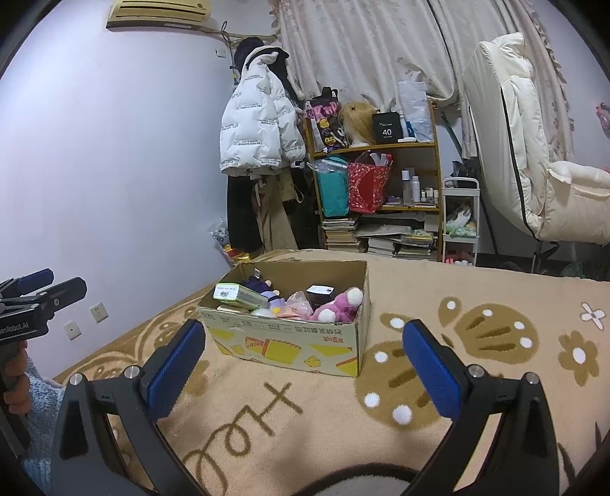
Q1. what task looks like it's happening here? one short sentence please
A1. a gripper seems to be picking up or putting away items in an open box.

Q2. Let me know the depth of the cardboard box seen at [290, 343].
A2. 11.5 inches

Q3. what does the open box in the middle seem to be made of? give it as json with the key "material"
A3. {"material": "cardboard"}

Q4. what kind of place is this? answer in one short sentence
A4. it looks like a lived-in room at home, with a patterned tan blanket spread out in front.

Q5. Would the green-and-white packet seen at [240, 296] be farther from the viewpoint than the wooden shelf seen at [376, 147]?
A5. no

